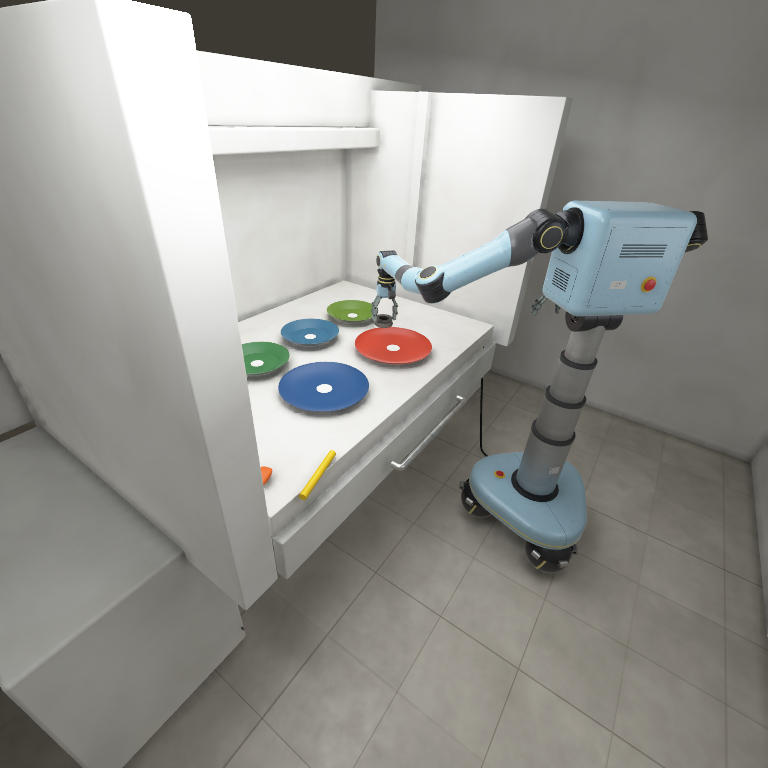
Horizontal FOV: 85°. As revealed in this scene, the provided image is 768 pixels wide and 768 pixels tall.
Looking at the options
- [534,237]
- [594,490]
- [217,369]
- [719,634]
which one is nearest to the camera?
[217,369]

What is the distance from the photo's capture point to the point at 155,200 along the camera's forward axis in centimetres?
48.4

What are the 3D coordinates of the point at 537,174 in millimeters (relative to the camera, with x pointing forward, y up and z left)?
(1711, 860, -630)

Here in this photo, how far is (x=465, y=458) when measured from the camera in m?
2.29

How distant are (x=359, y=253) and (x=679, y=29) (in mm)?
1735

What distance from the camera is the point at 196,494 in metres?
0.80

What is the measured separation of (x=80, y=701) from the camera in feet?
3.04

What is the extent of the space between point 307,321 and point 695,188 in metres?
1.97

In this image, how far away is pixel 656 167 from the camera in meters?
2.06

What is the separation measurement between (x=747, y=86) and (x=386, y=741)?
2.85 meters

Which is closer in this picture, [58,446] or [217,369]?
[217,369]

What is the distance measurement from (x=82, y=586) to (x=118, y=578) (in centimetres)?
7.2

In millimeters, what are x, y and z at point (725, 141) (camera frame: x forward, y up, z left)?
(1884, 1096, -1543)

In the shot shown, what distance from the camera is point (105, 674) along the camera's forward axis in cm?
96.1

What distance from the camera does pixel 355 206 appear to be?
2277 millimetres

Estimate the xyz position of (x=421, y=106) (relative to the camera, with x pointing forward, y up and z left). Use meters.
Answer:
(1.818, 1.210, -0.163)

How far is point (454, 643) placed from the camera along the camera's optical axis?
1485mm

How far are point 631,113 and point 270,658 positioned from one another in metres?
2.82

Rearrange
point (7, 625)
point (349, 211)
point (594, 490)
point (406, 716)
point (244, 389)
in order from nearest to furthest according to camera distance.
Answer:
point (244, 389), point (7, 625), point (406, 716), point (594, 490), point (349, 211)

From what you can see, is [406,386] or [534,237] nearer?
[534,237]

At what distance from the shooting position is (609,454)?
93.60 inches

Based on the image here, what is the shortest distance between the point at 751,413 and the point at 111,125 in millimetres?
2967

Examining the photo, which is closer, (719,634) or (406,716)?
(406,716)
